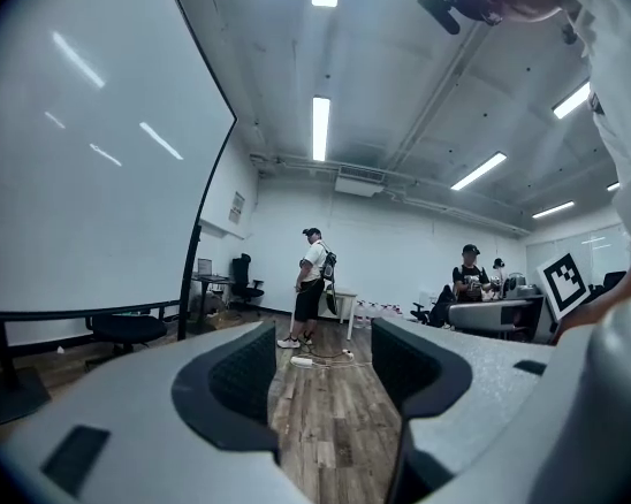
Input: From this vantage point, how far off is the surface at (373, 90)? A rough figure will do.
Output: ~6 feet
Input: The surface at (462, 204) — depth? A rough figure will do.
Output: ~13 feet
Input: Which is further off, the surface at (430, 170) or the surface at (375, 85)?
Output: the surface at (430, 170)
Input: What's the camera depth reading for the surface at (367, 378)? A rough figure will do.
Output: ~5 feet
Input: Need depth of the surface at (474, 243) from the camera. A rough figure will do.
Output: ~13 feet
